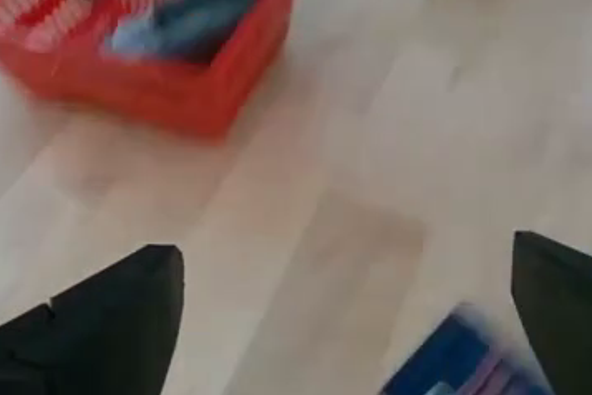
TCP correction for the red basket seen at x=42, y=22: left 0.16 m; up 0.02 m
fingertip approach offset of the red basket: 0.22 m
